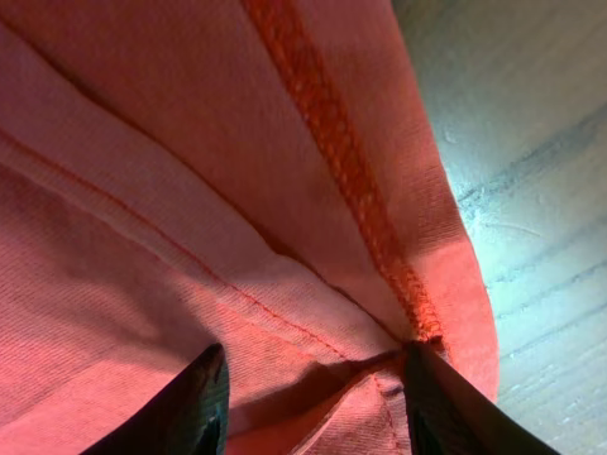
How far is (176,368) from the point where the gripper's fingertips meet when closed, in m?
0.032

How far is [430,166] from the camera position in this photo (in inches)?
2.79

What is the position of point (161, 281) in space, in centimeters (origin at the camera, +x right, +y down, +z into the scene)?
(-2.8, 1.1, 8.2)

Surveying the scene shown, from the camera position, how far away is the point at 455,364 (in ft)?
0.334

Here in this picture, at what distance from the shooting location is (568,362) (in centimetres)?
10.8

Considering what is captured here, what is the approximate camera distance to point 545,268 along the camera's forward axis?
0.287 feet

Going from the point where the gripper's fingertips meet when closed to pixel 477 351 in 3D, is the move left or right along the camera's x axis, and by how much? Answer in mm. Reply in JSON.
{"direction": "right", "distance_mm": 41}

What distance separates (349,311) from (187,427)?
1.51 inches

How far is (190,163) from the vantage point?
0.070m

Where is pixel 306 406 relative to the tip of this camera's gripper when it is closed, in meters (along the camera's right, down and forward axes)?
(-0.001, 0.012, 0.012)

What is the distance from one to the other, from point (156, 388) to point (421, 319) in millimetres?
66

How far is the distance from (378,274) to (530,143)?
37 millimetres

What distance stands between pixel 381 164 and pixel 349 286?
0.091ft

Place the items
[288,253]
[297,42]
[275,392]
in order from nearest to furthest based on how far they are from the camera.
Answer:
[297,42]
[288,253]
[275,392]

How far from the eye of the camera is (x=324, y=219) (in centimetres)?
7.7

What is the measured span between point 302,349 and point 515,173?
0.058 metres

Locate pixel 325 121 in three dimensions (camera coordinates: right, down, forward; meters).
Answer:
(0.004, -0.017, 0.066)

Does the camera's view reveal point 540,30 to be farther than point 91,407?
No

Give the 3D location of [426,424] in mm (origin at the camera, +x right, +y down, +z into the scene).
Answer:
(24, 38, 78)

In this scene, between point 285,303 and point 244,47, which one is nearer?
point 244,47

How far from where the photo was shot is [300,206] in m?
0.075

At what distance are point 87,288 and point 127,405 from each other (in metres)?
0.040

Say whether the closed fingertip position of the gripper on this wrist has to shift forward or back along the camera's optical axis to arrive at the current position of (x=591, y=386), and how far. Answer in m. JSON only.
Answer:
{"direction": "forward", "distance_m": 0.021}

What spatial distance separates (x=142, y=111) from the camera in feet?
0.210

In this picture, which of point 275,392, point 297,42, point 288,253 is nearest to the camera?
point 297,42

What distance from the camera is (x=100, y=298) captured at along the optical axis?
8.5 cm
